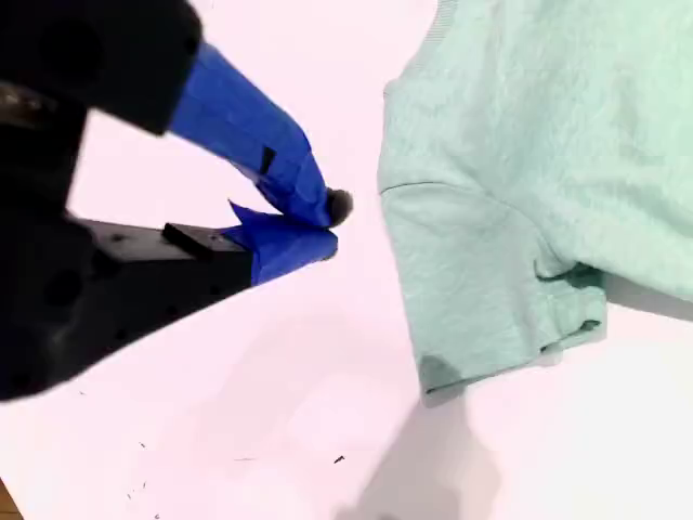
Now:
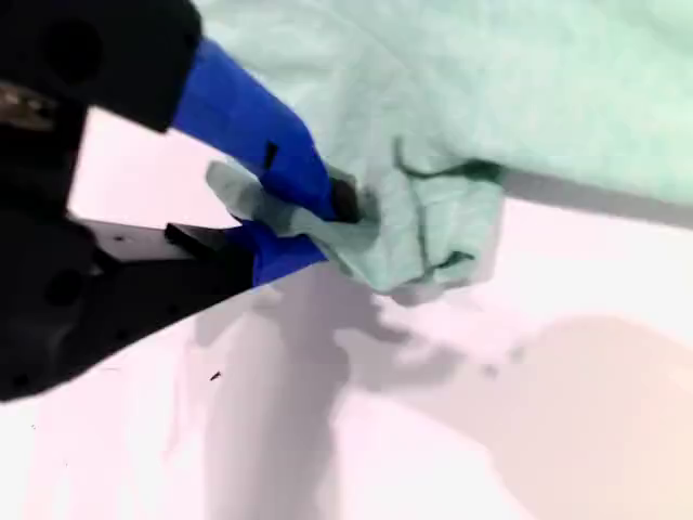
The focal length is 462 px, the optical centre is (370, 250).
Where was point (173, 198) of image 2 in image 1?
[276, 296]
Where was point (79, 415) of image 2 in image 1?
[179, 480]
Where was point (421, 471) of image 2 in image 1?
[482, 480]
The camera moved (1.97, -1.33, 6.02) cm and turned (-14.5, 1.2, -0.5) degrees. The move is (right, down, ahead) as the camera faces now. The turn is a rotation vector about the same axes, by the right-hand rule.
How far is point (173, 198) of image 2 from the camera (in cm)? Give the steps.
Match in image 1: (276, 296)
Lens distortion: small
Without the rotation = (276, 296) rotated by (14.5, -1.2, 0.5) degrees = (265, 177)
Parallax in x = 265 - 173 = 92 px
Pixels from centre = 265 - 370 = -105 px
Depth = (focal length * move right - pixels from centre * move ahead) / parallax = (462 * 1.97 - (-105) * 6.02) / 92 = (910.14 - (-632.1)) / 92 = 1542.24 / 92 = 16.8 cm
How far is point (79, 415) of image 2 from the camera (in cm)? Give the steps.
Match in image 1: (179, 480)
Lens distortion: too large to triangulate
Depth ~ 19.8 cm
